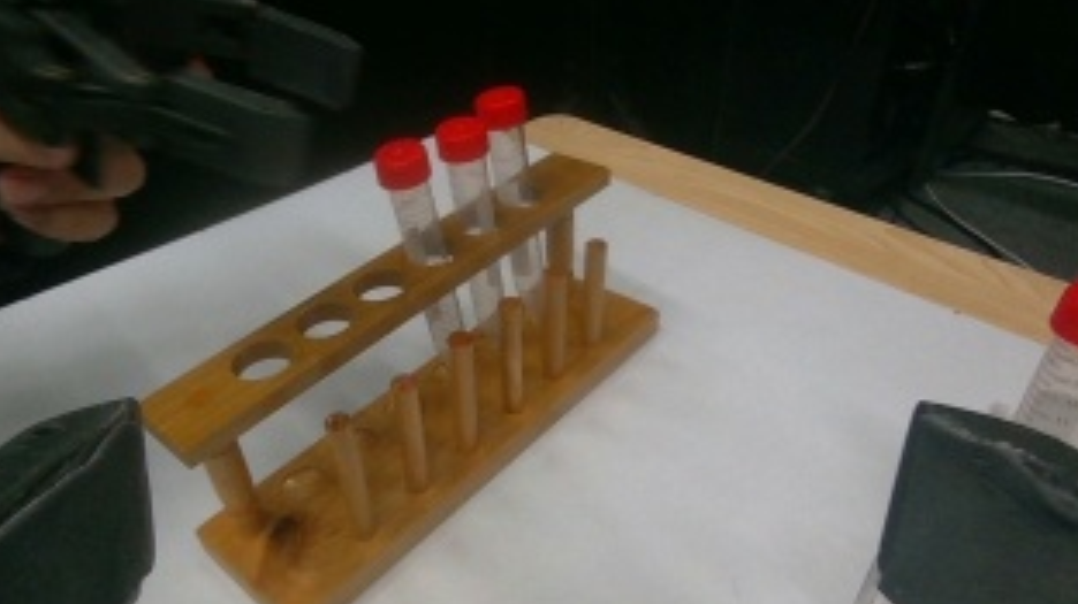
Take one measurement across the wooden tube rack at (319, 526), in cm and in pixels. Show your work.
Real span ≈ 20.6 cm
Edge pixels: (201, 533), (602, 289)
Apparent span = √((602 − 201)² + (533 − 289)²) = 469 px
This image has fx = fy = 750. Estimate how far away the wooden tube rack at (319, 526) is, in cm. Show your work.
Distance from the camera = focal length × real span ÷ apparent span = 750 × 20.6 ÷ 469 = 32.9 cm
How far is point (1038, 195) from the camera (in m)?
1.604
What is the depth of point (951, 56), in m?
1.382
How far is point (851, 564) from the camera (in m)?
0.279
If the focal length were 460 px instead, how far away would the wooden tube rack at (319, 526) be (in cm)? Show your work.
Distance from the camera = focal length × real span ÷ apparent span = 460 × 20.6 ÷ 469 = 20.2 cm
